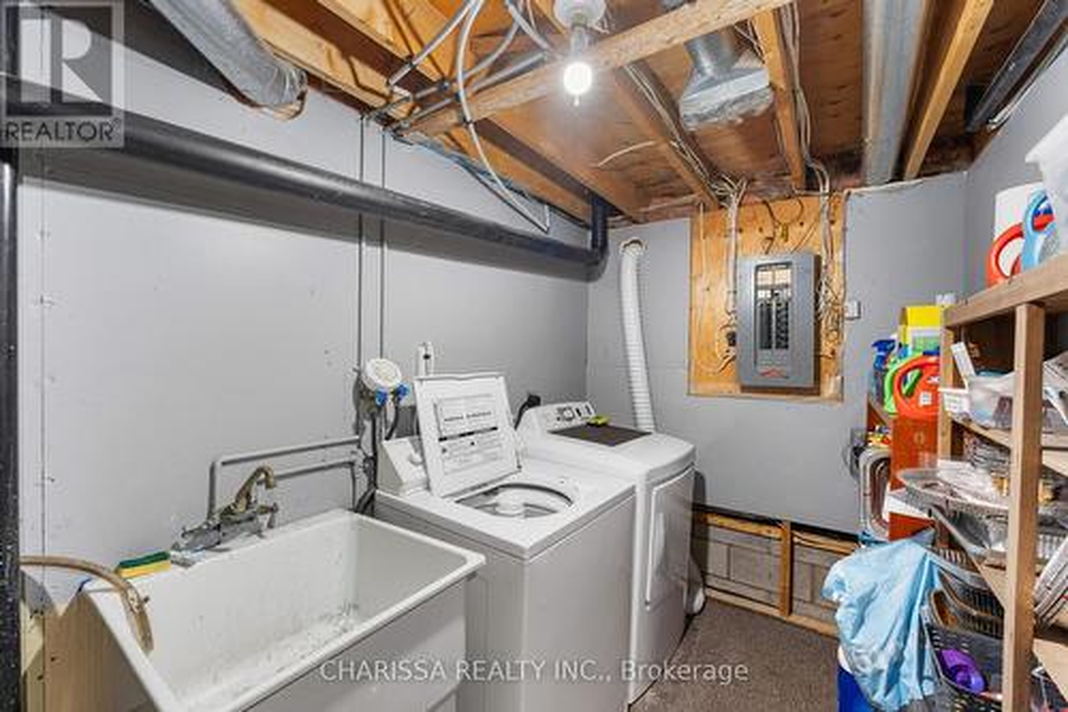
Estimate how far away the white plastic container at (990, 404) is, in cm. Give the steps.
Endpoints: (990, 374), (990, 427)
Real size ≈ 11.2 cm
Size in the image = 427 - 374 = 53 px
Focal length ≈ 470 px
Depth = focal length * real size / size in the image = 470 * 11.2 / 53 = 99.3 cm
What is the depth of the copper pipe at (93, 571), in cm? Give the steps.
Endpoints: (19, 557), (153, 648)
Real size ≈ 36.6 cm
Size in the image = sqrt((153 - 19)^2 + (648 - 557)^2) = 162 px
Depth = focal length * real size / size in the image = 470 * 36.6 / 162 = 106.2 cm
